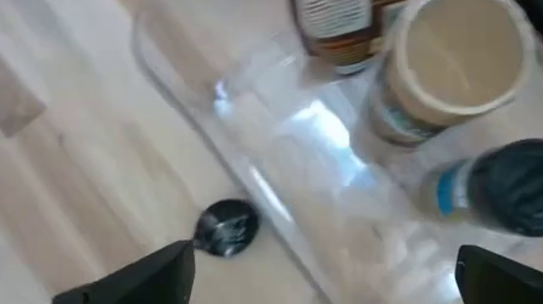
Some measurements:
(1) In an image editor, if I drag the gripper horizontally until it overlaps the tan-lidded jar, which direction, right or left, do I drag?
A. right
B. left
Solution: A
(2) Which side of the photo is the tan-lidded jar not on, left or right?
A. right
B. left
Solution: B
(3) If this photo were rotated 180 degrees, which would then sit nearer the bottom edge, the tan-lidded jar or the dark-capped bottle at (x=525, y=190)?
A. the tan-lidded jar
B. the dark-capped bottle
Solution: A
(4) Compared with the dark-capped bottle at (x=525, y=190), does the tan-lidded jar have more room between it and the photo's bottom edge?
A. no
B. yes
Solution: B
